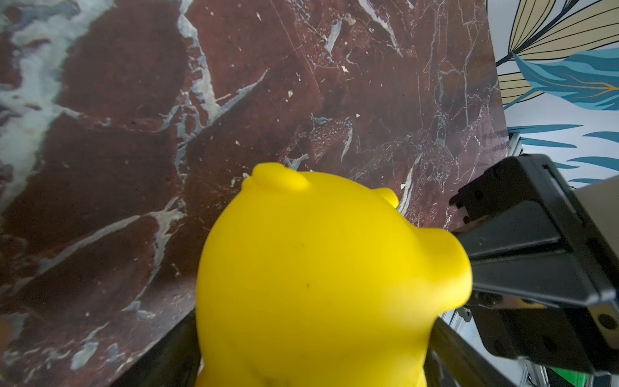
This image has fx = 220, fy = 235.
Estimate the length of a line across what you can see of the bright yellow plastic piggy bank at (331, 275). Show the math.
Real size ≈ 10.1 cm
Edges: (198, 275), (471, 275)
Size in pixels = 471 - 198 = 273 px
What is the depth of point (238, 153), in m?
0.150
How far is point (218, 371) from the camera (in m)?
0.068
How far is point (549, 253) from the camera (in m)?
0.099
